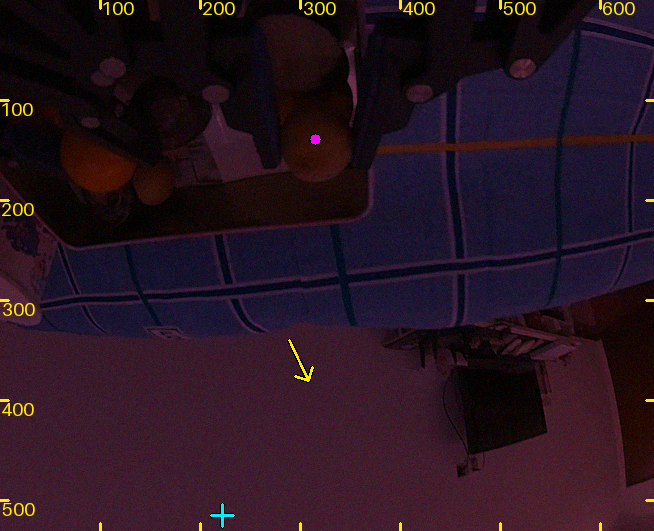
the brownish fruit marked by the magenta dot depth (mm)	103
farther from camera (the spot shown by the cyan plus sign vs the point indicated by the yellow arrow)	point indicated by the yellow arrow
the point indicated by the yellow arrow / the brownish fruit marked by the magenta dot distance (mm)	1251
